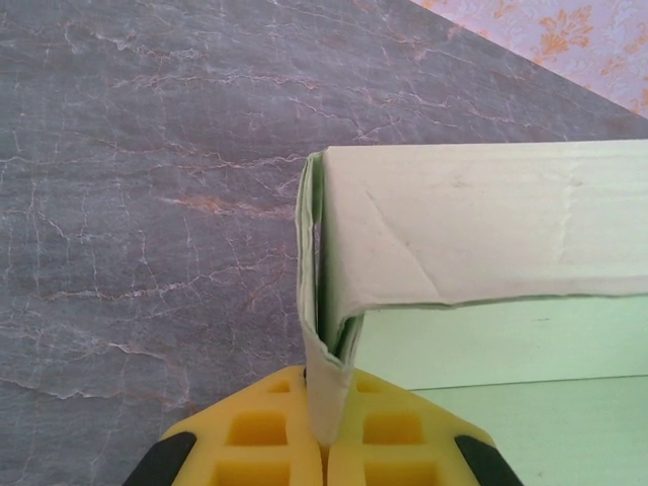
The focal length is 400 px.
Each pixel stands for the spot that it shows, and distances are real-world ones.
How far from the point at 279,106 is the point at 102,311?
6.74 inches

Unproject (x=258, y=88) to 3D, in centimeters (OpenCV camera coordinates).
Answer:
(-4.2, -10.7, 27.3)

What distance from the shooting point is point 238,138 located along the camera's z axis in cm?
24.8

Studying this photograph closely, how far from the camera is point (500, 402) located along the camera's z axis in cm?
13.8

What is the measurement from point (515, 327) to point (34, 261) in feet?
0.642

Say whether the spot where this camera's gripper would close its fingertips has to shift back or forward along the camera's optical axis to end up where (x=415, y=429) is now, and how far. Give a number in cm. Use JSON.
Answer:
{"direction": "back", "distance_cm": 2.7}

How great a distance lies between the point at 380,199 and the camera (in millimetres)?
64

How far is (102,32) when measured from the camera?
248 millimetres

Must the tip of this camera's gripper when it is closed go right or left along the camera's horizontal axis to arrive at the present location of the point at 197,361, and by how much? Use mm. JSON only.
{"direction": "left", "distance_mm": 57}

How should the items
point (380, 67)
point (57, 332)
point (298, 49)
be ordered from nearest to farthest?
point (57, 332) < point (298, 49) < point (380, 67)

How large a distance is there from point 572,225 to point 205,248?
0.177 meters

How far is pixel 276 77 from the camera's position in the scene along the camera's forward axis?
0.933 feet

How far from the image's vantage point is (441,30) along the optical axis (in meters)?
0.399

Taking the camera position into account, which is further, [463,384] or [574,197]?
[463,384]

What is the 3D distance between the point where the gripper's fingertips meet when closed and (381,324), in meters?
0.025

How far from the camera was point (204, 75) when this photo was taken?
262 millimetres

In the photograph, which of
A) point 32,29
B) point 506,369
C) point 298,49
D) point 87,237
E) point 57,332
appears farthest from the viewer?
point 298,49

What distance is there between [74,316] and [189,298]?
4.9 centimetres

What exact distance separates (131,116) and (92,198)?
59 mm

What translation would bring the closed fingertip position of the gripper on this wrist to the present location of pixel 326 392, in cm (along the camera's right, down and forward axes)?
(0.0, -1.2, -3.4)

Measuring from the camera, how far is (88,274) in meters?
0.183

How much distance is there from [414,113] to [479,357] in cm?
24.3

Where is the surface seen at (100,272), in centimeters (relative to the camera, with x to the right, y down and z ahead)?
(-10.2, 1.4, 18.5)

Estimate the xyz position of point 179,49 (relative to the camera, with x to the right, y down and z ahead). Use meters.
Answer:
(-0.093, -0.130, 0.265)

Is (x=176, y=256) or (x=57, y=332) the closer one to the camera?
(x=57, y=332)

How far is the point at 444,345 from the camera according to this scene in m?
0.117
